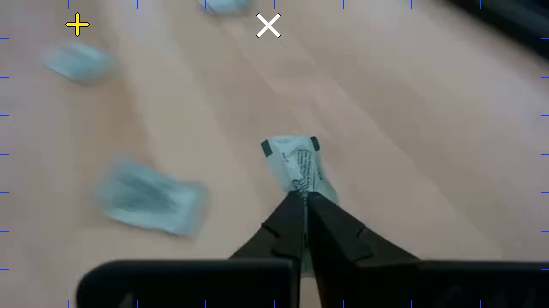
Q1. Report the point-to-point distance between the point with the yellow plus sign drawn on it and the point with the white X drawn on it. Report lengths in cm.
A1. 18.9

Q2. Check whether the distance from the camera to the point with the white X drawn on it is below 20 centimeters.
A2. No.

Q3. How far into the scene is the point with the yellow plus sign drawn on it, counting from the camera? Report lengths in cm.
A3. 27.0

